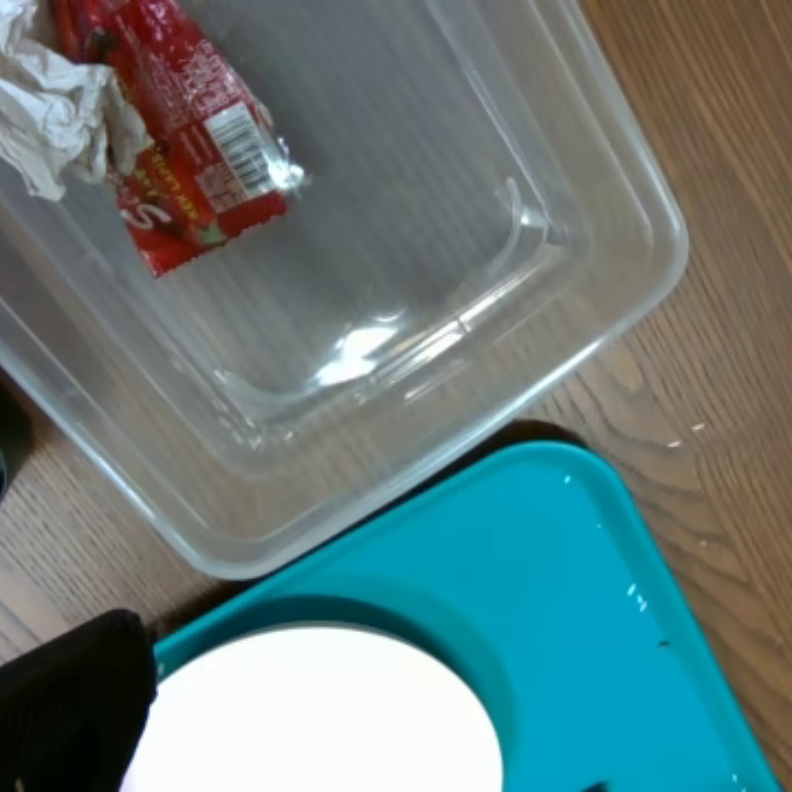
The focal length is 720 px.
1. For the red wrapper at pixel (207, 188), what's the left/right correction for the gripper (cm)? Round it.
left 11 centimeters
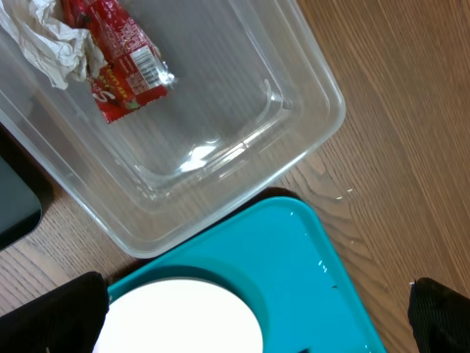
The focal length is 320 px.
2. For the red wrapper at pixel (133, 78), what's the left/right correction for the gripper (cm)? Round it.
left 11 centimeters
